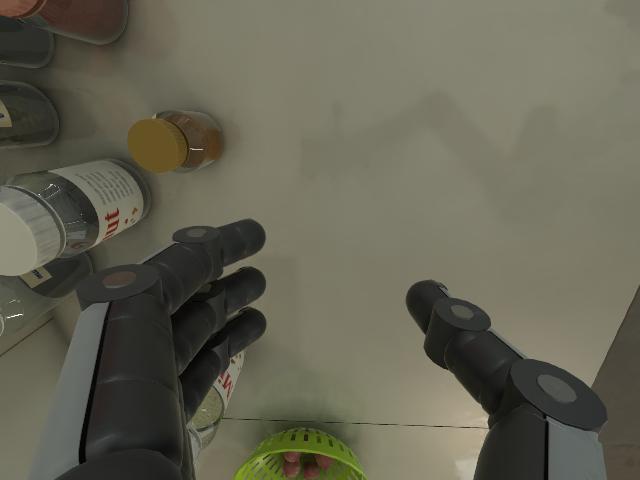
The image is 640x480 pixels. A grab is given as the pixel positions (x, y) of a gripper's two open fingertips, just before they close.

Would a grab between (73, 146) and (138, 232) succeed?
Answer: Yes

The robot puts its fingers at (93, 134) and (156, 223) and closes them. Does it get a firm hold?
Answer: No

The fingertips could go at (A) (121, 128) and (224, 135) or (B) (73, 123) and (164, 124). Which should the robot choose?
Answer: A

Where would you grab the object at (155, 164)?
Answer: [[161, 104], [186, 178]]

